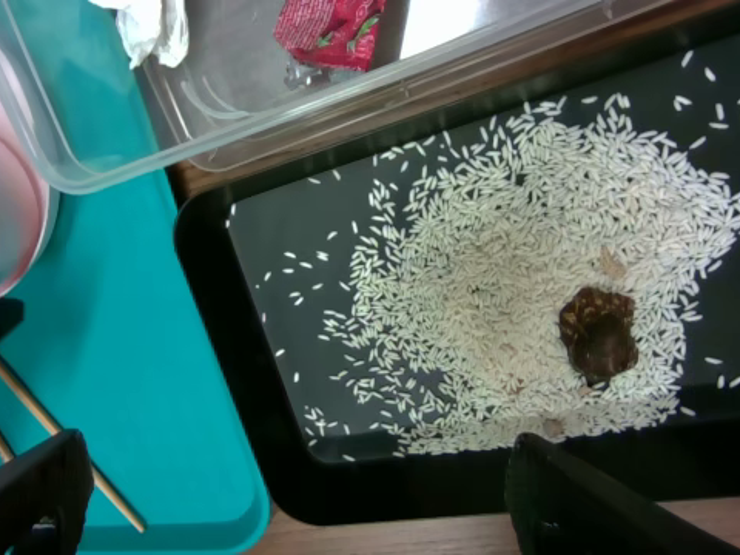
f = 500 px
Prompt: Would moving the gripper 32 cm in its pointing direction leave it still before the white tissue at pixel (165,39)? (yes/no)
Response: No.

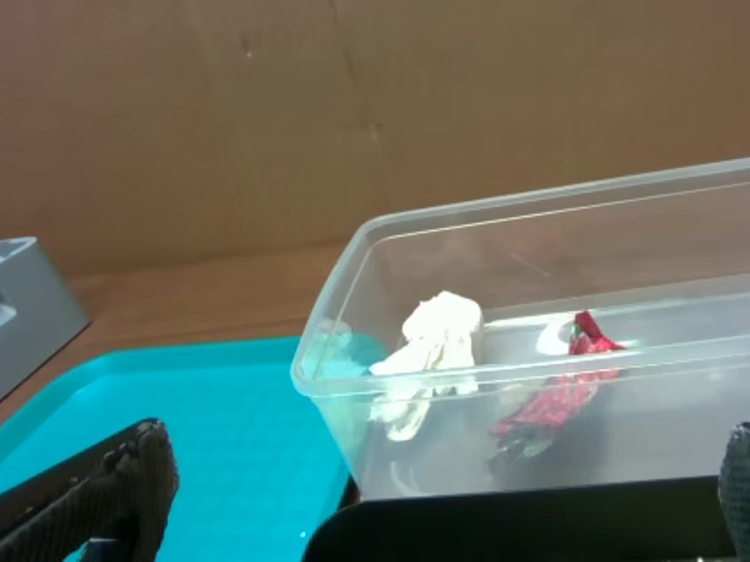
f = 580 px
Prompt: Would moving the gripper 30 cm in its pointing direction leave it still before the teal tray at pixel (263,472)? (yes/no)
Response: No.

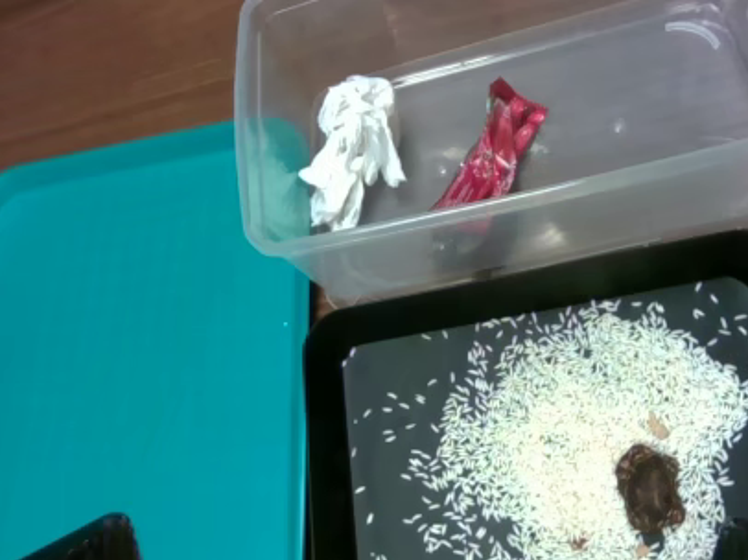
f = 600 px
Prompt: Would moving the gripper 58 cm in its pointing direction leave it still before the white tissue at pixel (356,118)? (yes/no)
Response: No.

